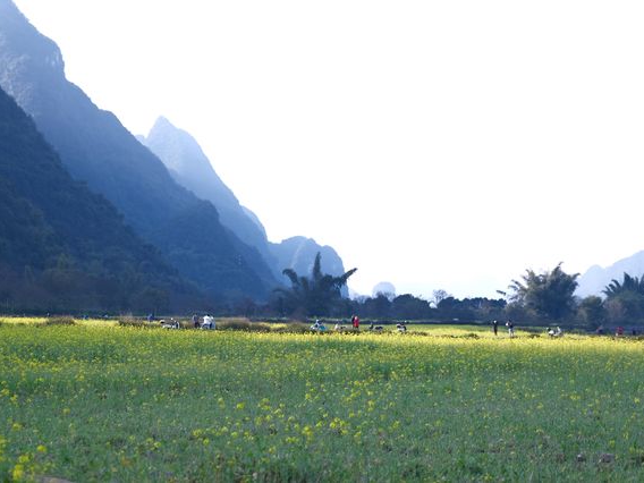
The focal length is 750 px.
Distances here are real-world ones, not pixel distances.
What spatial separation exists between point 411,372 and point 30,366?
11.1 meters

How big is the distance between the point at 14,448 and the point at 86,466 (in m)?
1.47

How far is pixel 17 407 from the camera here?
50.1ft

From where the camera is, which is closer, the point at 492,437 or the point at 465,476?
the point at 465,476

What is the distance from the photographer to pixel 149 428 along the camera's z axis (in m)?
13.1

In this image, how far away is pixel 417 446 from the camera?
477 inches

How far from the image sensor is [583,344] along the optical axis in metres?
38.5

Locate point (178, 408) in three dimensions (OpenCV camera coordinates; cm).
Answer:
(-290, 339, 1528)

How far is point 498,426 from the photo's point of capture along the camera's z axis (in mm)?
13810

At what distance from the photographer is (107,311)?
7963 cm

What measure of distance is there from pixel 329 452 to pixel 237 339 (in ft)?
77.4

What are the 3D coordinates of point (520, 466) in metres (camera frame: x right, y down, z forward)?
(2.92, 3.30, 11.05)

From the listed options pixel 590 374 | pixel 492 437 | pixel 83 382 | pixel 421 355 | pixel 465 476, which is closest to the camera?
pixel 465 476

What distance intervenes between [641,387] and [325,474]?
12.7 m

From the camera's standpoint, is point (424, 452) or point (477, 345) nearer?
point (424, 452)

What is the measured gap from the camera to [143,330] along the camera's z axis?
132 ft

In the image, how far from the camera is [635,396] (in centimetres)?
1846

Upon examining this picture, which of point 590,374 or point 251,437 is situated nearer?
point 251,437

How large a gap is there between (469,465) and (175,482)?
4.32 m

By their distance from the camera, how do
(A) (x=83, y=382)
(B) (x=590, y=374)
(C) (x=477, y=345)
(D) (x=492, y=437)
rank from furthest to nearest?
(C) (x=477, y=345) > (B) (x=590, y=374) > (A) (x=83, y=382) > (D) (x=492, y=437)

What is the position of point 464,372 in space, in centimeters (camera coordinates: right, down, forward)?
(436, 401, 2310)

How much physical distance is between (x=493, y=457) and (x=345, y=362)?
44.5 ft

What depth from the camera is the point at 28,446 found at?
1126 centimetres
